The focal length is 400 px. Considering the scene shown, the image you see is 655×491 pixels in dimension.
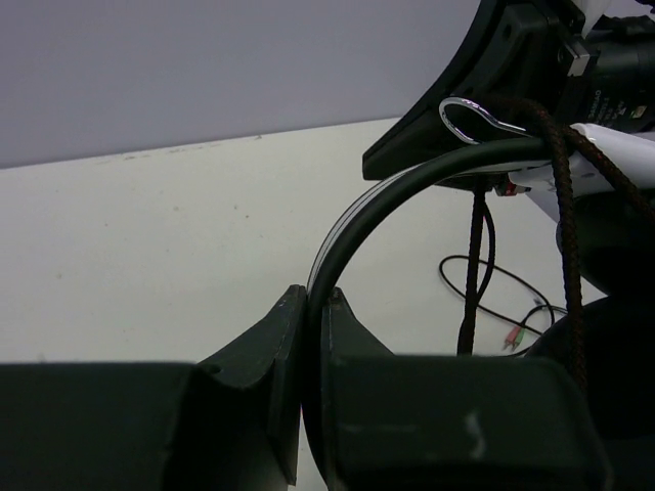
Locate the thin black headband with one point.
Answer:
[409,172]

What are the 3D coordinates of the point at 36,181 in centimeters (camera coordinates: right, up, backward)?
(-44.9, 10.6, -60.3)

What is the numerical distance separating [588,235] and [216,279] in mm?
456

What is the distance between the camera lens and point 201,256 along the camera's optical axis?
1.839 feet

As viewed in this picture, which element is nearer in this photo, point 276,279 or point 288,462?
point 288,462

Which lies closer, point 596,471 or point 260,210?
point 596,471

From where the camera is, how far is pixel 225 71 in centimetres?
66.0

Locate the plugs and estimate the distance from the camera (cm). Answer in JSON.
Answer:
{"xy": [522, 332], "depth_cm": 55.9}

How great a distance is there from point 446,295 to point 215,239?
13.69 inches

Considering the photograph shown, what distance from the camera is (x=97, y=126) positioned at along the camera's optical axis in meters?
0.635

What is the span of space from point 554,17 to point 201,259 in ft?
1.597

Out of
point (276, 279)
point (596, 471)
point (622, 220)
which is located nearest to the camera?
point (596, 471)

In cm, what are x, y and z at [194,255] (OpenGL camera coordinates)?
(-19.0, -0.6, -56.0)

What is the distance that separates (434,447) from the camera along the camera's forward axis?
0.030 meters

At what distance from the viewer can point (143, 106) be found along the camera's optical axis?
64.5 centimetres

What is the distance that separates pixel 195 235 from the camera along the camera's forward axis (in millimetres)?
584

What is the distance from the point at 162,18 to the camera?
565 mm

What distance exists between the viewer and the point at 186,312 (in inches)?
19.60

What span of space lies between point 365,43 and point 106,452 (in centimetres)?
81.2
